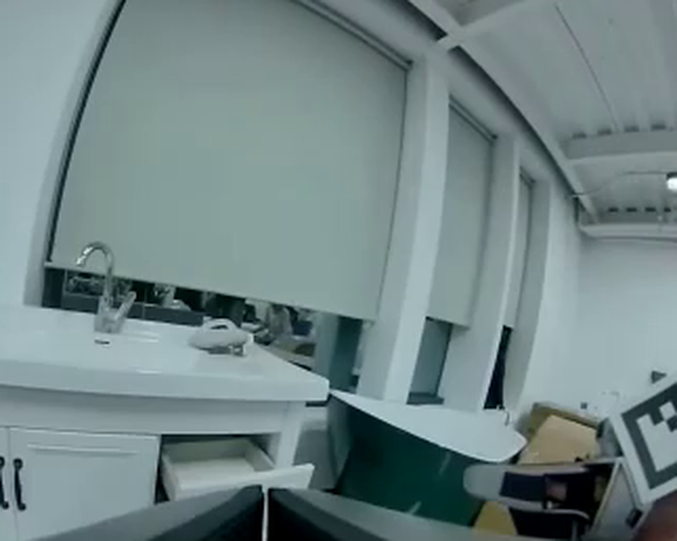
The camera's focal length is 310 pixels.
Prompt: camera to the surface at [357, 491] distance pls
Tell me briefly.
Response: Roughly 3.3 ft.

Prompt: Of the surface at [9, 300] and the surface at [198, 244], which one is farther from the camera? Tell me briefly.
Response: Farther: the surface at [198, 244]

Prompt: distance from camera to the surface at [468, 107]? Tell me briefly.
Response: About 7.8 ft.

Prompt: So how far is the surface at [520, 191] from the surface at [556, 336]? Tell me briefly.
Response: Straight line: 4.9 ft.

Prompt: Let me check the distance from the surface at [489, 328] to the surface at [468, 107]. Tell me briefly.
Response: About 5.4 ft apart.

